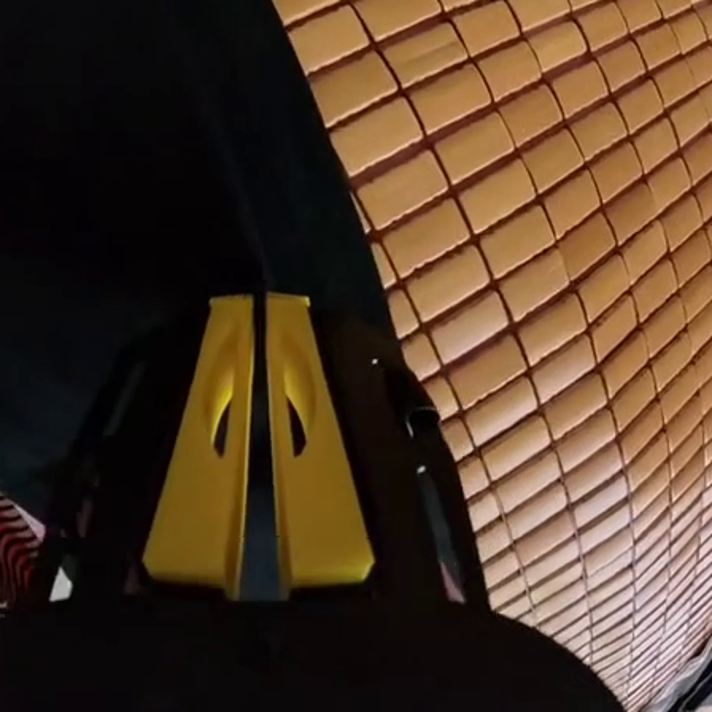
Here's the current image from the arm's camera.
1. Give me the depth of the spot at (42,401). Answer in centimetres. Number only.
16.3
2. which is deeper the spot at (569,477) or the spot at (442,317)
spot at (569,477)
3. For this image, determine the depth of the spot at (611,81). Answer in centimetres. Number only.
18.6
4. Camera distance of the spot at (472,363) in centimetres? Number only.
20.1
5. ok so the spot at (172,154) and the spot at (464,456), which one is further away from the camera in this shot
spot at (464,456)
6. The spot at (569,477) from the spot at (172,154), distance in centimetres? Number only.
24.9
